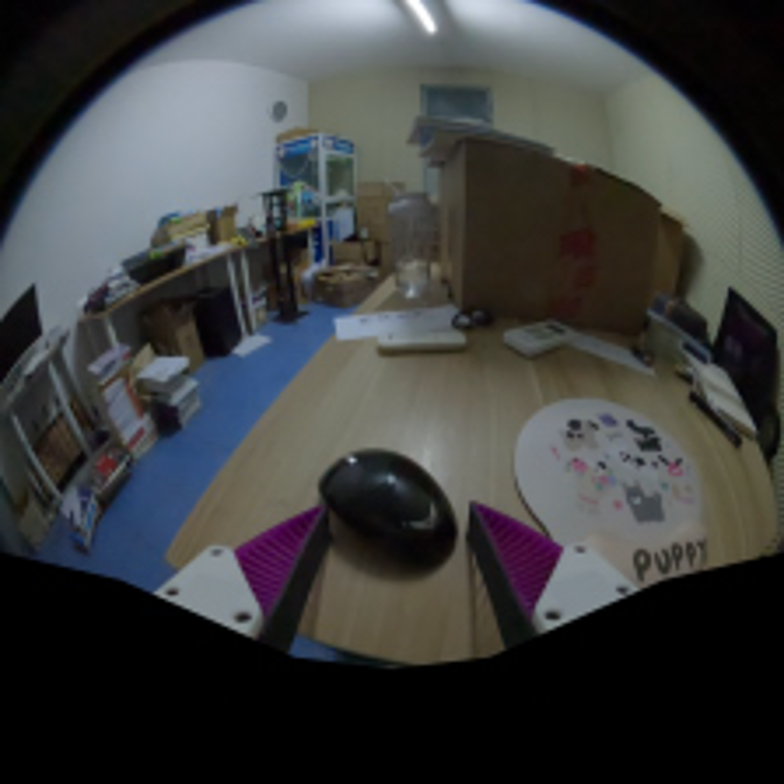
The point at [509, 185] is 240 mm above the tabletop.
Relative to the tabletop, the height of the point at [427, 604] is 0 mm.
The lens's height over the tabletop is 191 mm.
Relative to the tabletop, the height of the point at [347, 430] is 0 mm.
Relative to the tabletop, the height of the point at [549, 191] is 244 mm.
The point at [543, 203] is 218 mm above the tabletop.
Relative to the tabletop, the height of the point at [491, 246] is 128 mm.
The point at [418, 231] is 136 mm above the tabletop.
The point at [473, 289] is 49 mm above the tabletop.
